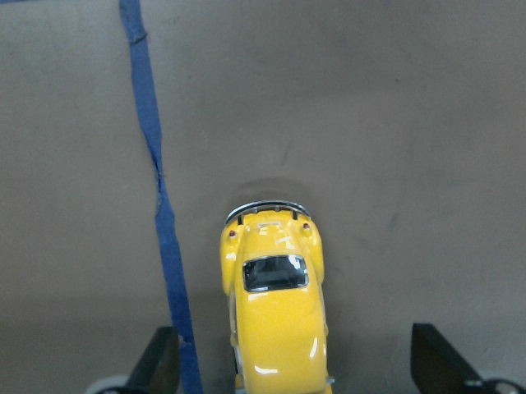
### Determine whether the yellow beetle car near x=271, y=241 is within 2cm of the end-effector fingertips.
no

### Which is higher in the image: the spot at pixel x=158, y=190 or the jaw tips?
the spot at pixel x=158, y=190

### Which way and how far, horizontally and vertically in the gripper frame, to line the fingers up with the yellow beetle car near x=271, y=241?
left 0.9cm; up 3.8cm

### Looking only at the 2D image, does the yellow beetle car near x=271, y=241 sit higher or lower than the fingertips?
higher

